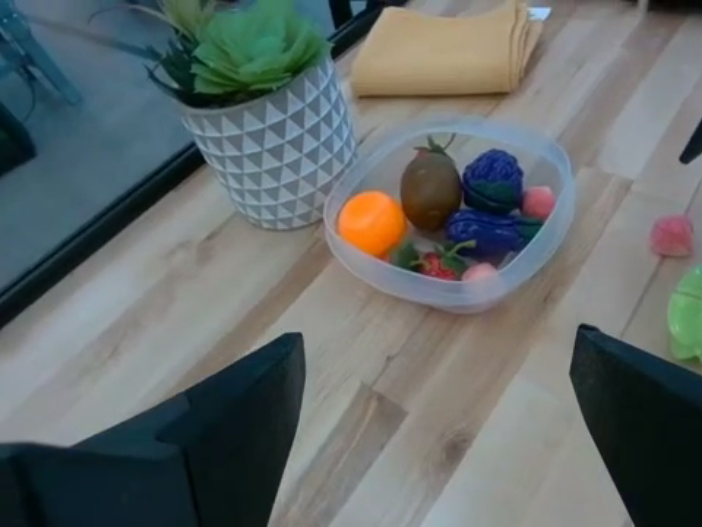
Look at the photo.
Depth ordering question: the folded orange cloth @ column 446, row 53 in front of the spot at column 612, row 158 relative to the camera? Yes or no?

No

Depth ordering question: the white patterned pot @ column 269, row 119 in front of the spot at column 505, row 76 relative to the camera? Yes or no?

Yes

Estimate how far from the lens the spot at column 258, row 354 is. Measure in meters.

Roughly 0.095 m

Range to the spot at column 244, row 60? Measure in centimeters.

Roughly 34.0 cm

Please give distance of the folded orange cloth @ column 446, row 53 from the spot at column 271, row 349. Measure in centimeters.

Roughly 49.0 cm

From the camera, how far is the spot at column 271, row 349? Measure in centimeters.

Roughly 9.7 cm

